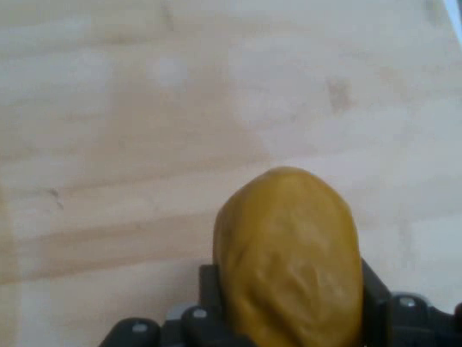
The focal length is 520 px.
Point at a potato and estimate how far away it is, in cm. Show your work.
Position in the image: (290, 266)
Endpoints: (219, 272), (363, 266)
Span in pixels = sqrt((363 - 219)^2 + (272 - 266)^2) = 144 px
True span: about 4.4 cm
Depth = focal length * true span / span in pixels = 520 * 4.4 / 144 = 15.9 cm
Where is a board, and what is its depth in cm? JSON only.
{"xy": [170, 125], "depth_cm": 31.2}
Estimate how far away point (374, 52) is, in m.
0.328
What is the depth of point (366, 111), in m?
0.315
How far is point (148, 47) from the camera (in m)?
0.330
